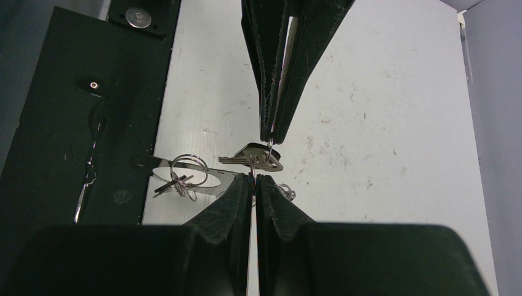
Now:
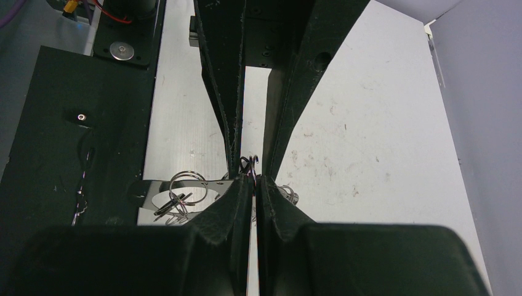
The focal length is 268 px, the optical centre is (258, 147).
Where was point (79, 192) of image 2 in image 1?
[89, 163]
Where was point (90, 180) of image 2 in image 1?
[100, 151]
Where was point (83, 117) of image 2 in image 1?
[95, 85]
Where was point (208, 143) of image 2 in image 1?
[222, 122]
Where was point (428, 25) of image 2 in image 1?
[462, 13]
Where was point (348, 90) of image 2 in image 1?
[370, 78]
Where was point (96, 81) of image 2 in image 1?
[111, 48]
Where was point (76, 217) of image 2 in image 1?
[85, 188]
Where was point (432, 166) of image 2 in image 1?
[450, 163]
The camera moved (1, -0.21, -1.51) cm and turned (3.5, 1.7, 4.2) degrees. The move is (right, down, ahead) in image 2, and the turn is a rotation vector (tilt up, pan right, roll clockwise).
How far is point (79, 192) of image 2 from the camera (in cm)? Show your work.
Same point in image 1: (89, 163)
Lens distortion: small
Corrected for the turn = (89, 163) rotated by (-3.5, -1.7, -4.2) degrees = (79, 193)
Disparity in y = 193 - 192 = 1 px, too small to triangulate
Depth: about 29.8 cm
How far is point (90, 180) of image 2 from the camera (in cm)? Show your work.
Same point in image 1: (100, 151)
Lens distortion: small
Corrected for the turn = (100, 151) rotated by (-3.5, -1.7, -4.2) degrees = (90, 180)
Disparity in x = 90 - 90 = 0 px, too small to triangulate
Depth: about 30.5 cm
